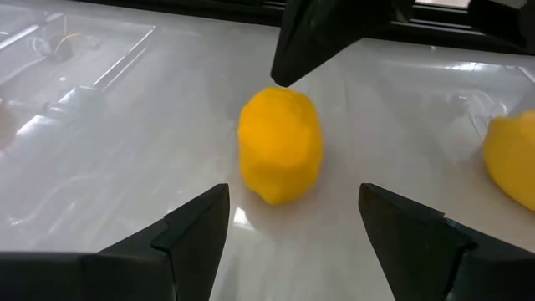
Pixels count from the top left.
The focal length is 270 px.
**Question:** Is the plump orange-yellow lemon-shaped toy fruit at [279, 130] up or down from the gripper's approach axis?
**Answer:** up

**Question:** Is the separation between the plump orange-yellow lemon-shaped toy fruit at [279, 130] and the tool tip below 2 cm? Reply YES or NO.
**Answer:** NO

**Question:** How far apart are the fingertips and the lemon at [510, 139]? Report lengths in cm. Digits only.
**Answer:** 13.7

